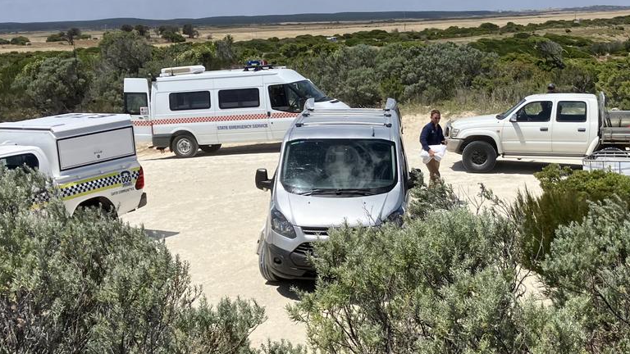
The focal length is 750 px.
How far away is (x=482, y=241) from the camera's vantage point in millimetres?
4034

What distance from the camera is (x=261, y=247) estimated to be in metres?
8.81

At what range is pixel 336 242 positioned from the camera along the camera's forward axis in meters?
4.50

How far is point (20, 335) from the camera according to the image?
3.56 meters

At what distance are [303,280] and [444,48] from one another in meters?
19.5

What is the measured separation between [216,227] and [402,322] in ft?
26.8

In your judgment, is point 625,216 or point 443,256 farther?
point 625,216

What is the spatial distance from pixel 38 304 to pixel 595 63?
83.4 feet

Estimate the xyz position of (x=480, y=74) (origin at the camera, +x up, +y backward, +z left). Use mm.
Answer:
(3427, -24663, -5536)

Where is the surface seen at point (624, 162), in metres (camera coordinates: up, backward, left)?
(0.25, -12.31, -5.28)

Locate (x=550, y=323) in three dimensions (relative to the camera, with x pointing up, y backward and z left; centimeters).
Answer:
(-67, -329, -107)

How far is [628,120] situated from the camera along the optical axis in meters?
15.5

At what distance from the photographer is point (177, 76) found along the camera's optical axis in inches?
771

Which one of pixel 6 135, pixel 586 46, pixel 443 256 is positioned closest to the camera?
pixel 443 256

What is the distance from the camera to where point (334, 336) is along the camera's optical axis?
12.2ft

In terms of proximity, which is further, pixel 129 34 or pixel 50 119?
pixel 129 34

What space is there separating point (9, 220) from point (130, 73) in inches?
978

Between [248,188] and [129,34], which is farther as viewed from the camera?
[129,34]

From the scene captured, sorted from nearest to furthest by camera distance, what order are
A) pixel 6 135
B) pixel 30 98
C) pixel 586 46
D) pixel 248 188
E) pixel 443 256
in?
pixel 443 256
pixel 6 135
pixel 248 188
pixel 30 98
pixel 586 46

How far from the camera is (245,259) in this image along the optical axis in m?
9.86

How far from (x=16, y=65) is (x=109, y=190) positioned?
24.2 meters

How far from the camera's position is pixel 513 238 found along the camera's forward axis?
4380mm

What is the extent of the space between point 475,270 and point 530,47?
41.6 metres
